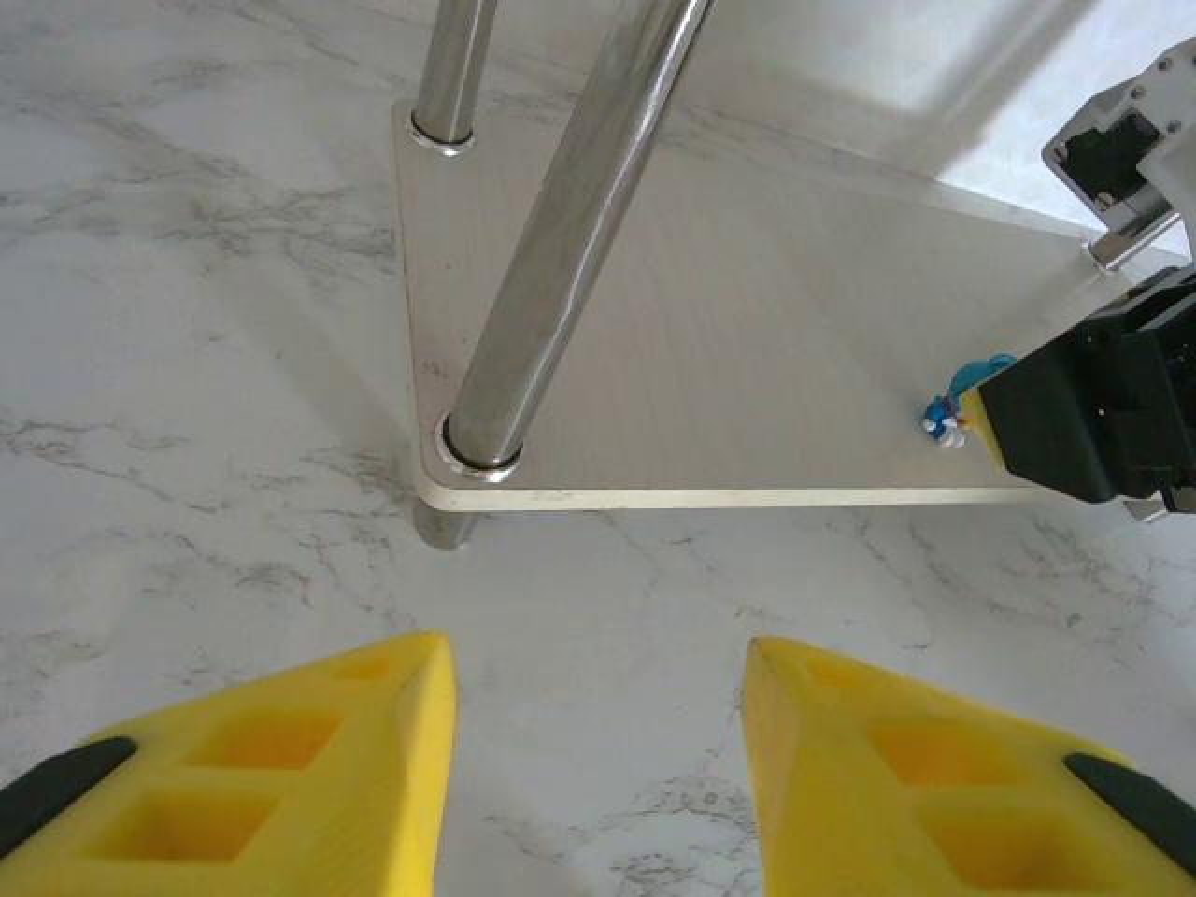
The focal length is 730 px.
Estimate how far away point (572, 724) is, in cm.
27.4
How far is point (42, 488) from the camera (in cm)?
24.9
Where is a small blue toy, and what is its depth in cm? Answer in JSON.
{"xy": [944, 421], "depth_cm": 33.2}
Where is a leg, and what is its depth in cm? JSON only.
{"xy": [608, 141], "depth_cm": 14.1}
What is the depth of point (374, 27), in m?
0.453
